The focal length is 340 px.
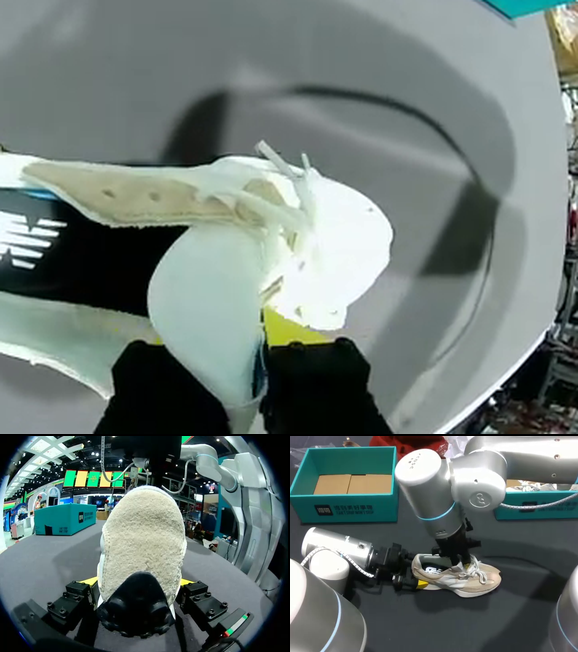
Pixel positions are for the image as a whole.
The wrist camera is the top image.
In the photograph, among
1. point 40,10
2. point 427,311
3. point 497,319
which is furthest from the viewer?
point 497,319

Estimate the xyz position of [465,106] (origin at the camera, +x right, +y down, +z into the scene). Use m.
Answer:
(0.202, -0.116, 0.329)

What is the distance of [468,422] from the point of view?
2.024 meters

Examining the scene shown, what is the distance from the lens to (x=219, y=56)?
0.202 meters

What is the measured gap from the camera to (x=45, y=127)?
0.515ft

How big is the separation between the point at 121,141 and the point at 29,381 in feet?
0.591

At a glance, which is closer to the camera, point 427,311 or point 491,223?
point 427,311

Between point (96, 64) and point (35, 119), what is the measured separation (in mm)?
51

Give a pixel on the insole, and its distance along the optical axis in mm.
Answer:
(25, 243), 127 mm

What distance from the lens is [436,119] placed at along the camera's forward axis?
304mm

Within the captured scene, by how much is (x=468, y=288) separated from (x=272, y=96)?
316 millimetres

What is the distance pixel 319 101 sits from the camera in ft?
0.788

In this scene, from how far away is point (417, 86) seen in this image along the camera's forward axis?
0.949ft

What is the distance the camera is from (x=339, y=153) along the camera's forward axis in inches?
9.90

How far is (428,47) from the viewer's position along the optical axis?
0.296m

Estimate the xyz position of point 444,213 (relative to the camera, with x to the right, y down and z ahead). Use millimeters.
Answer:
(159, -1, 320)

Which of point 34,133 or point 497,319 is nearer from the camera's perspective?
point 34,133

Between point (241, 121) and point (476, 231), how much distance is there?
30.0cm

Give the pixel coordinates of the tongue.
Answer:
(211, 300)
